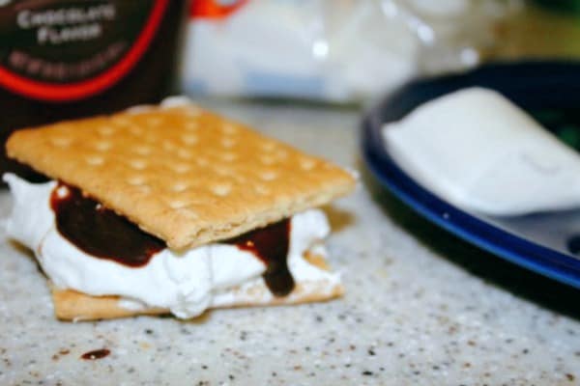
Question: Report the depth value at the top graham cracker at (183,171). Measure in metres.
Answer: around 0.272 m

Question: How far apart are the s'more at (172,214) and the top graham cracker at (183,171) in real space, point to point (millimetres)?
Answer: around 27 mm

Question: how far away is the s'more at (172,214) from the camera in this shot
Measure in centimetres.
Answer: around 24.7 cm

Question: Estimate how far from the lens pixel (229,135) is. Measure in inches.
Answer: around 11.8 in

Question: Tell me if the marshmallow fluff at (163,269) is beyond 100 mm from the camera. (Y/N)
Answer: Y

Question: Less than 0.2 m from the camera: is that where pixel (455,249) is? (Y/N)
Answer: N

